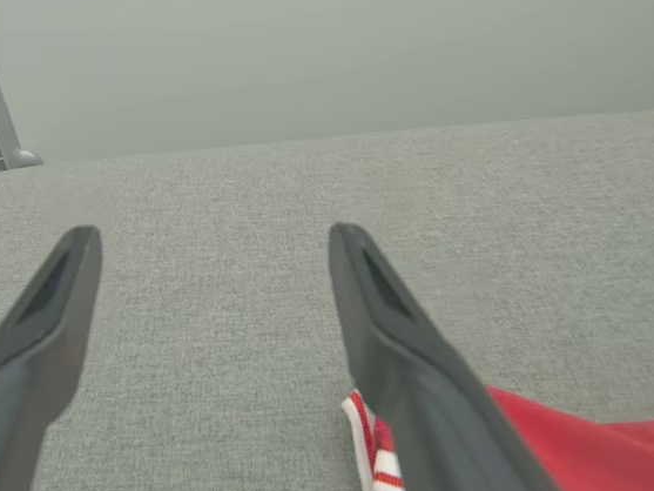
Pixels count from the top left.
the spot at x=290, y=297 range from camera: 29 cm
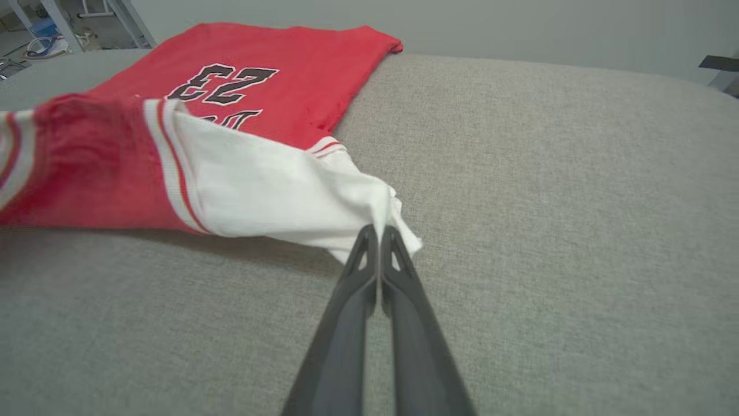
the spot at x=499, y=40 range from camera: 49 cm
